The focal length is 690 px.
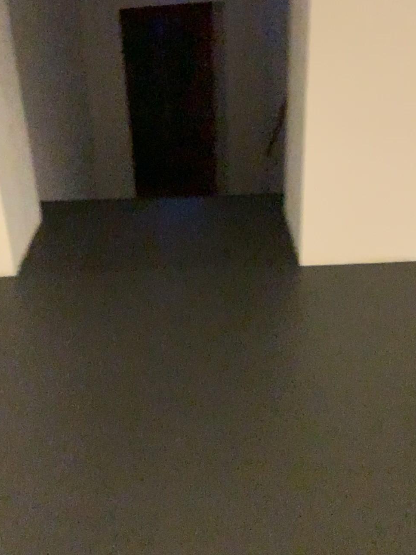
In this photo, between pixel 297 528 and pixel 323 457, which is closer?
pixel 297 528

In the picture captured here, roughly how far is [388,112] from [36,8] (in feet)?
8.43

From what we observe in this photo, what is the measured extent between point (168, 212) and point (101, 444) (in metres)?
1.75

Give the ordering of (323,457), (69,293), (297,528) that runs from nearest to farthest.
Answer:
(297,528) → (323,457) → (69,293)

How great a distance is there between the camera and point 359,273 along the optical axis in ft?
9.43

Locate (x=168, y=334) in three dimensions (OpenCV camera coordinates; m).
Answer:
(-0.14, 0.21, 2.51)

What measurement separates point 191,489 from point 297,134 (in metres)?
1.63

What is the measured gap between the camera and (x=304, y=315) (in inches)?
102

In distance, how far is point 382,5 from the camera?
8.11ft

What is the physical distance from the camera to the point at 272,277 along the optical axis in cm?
286

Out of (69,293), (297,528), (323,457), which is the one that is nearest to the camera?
(297,528)

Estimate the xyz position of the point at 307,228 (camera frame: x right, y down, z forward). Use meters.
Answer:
(0.42, -0.21, 2.89)

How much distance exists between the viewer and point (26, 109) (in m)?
4.19

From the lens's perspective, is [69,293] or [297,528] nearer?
[297,528]

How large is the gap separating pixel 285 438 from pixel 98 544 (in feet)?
2.00

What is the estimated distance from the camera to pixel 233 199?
368cm

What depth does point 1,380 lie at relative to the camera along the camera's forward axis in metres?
2.29

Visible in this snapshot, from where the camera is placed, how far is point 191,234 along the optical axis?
3259mm

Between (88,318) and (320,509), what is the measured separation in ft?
3.96

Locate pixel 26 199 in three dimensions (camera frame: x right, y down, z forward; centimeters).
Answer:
(-85, -37, 326)

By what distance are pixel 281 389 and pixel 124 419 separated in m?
0.51

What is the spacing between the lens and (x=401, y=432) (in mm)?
2015
